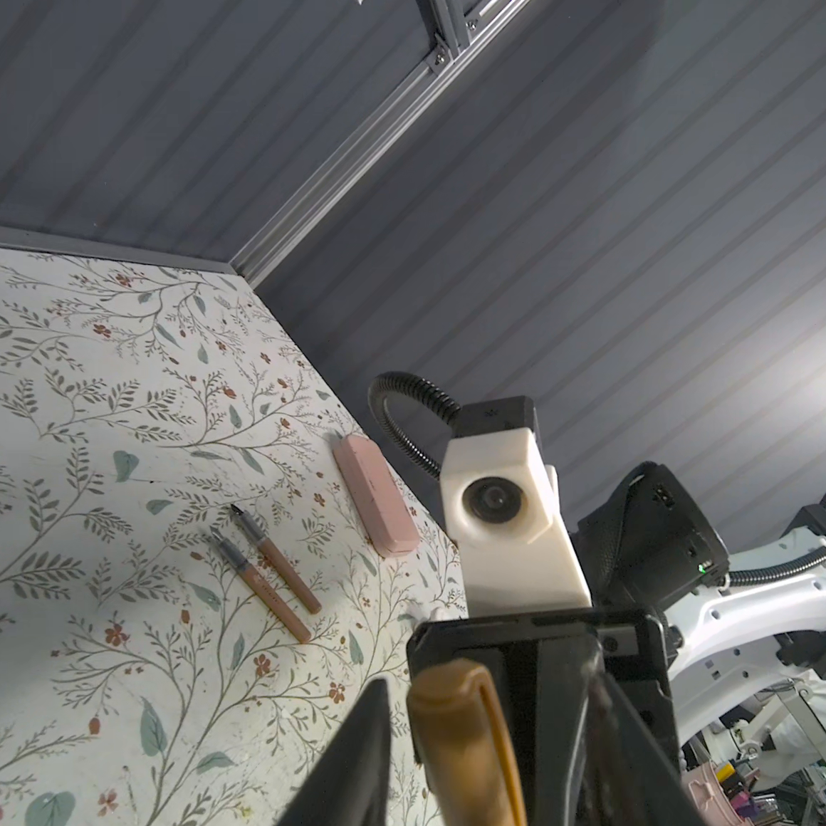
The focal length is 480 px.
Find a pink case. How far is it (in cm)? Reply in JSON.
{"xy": [379, 503], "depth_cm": 60.5}
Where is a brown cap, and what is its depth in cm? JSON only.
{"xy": [459, 731], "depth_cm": 8.4}
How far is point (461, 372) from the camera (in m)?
0.782
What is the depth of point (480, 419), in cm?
16.4
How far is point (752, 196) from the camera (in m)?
0.687
